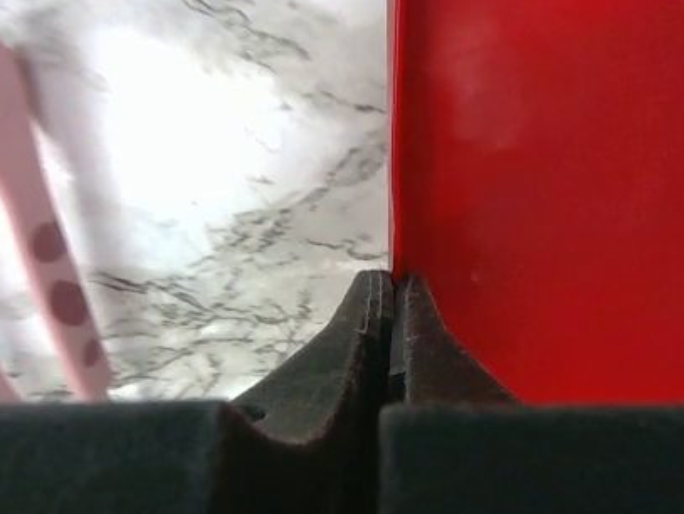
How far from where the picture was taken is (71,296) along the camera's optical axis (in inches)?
8.98

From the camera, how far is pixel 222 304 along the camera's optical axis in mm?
244

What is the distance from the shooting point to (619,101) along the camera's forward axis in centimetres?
16.8

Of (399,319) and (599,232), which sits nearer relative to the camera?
(399,319)

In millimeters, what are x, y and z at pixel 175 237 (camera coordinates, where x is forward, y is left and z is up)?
(237, 57, 7)

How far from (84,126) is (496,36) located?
142 millimetres

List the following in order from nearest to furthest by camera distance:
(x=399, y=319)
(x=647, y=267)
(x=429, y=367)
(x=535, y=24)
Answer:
1. (x=429, y=367)
2. (x=399, y=319)
3. (x=535, y=24)
4. (x=647, y=267)

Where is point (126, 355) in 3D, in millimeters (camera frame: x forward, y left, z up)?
(256, 78, -36)

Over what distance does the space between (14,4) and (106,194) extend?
0.218ft

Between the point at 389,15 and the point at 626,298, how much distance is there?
11.1 cm

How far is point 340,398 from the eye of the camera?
8.1 centimetres

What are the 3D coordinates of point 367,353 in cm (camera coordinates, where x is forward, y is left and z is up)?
(9.9, -0.4, -1.4)

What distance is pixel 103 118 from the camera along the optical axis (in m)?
0.23

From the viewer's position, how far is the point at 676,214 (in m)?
0.18

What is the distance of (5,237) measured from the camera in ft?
0.81

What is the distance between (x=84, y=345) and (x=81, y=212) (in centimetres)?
4.5

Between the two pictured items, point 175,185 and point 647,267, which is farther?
point 175,185

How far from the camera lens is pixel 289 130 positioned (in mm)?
219

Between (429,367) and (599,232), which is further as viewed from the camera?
(599,232)

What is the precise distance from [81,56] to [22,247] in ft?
0.21

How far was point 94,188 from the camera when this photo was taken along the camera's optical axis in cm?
23.5

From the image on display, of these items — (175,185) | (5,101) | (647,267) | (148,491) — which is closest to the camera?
(148,491)
